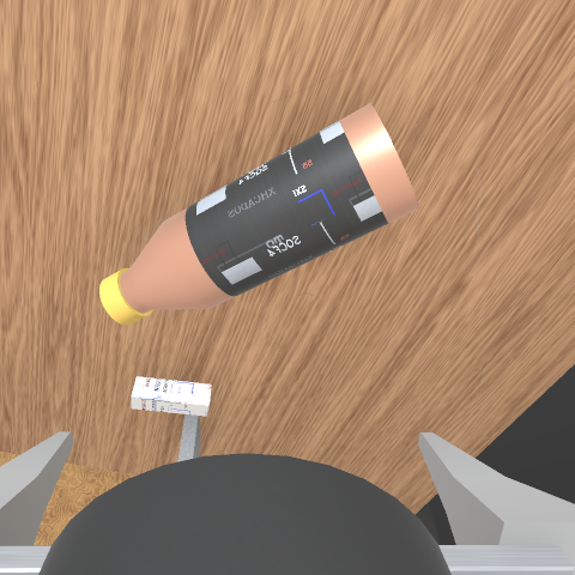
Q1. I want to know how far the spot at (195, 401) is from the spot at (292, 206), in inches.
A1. 7.3

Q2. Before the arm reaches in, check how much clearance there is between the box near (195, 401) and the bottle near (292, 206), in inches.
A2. 3.2

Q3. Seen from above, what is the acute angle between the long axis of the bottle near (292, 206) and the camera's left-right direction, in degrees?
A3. 29

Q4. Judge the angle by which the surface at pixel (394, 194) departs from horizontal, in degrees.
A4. 7

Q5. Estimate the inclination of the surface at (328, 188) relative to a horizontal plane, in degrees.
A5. 28

